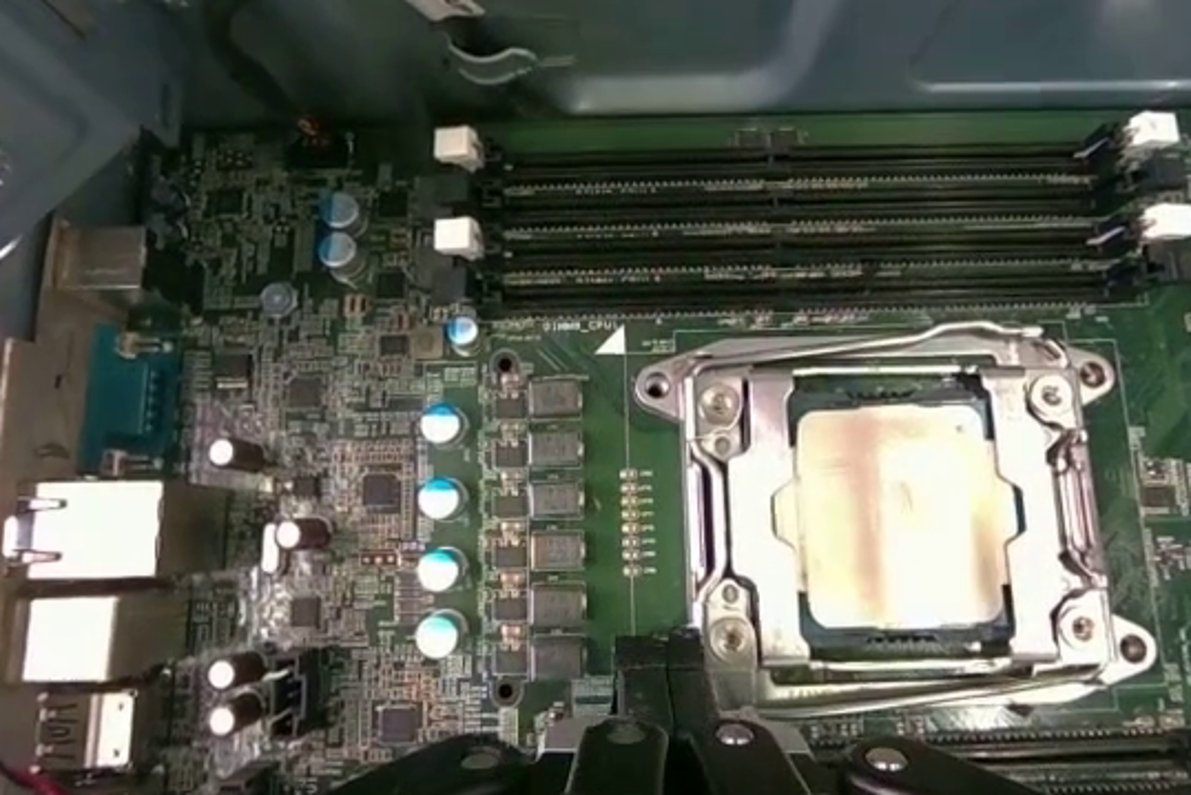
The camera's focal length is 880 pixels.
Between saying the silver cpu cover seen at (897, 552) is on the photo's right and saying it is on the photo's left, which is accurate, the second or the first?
the first

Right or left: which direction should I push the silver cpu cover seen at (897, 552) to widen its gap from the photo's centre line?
right

